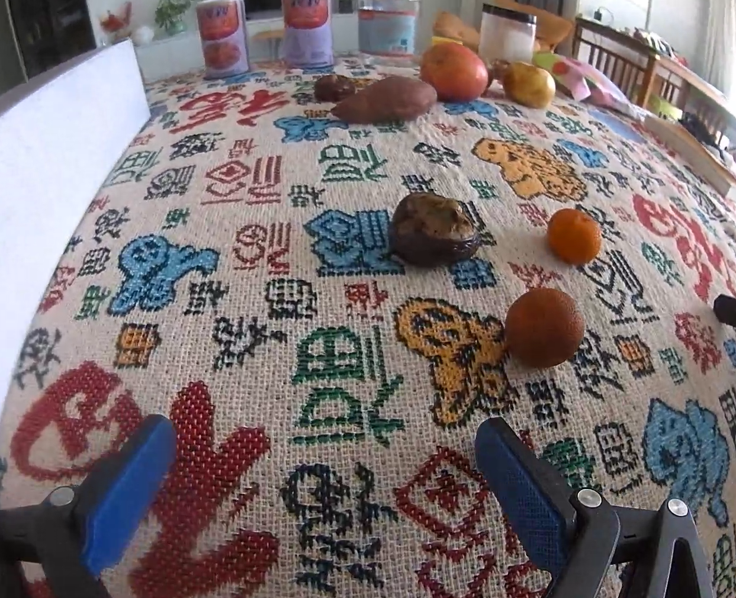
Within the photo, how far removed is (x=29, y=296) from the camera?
132 millimetres

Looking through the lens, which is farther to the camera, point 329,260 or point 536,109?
point 536,109

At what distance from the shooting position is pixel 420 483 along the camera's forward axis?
0.106 metres

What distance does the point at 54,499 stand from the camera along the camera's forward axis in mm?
49

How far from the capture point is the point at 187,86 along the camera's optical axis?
0.384m

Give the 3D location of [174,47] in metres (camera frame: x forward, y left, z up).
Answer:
(1.967, 1.361, 1.917)

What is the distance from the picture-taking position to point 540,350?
12.2 centimetres

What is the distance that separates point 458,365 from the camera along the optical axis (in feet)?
0.447

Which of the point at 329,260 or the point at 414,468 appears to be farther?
the point at 329,260

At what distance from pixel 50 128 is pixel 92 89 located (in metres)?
0.071

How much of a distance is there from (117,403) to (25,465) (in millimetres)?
55

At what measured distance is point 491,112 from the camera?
0.332 metres

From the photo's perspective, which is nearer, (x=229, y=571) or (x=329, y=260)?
(x=229, y=571)

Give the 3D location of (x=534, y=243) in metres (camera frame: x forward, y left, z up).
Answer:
(0.190, -0.095, 0.032)

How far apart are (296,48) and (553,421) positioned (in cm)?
48.1

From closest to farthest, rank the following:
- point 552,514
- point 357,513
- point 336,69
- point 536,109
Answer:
point 552,514 → point 357,513 → point 536,109 → point 336,69

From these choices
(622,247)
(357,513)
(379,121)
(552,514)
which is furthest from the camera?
(379,121)

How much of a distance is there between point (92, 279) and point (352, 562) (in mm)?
182

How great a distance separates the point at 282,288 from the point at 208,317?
0.115 feet

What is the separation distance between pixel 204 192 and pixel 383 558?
21.5cm

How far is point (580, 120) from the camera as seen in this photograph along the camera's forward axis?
37.3cm

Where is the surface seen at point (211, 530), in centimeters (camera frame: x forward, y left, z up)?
(9.0, 4.7, -7.3)

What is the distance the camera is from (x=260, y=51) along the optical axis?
214.2 cm
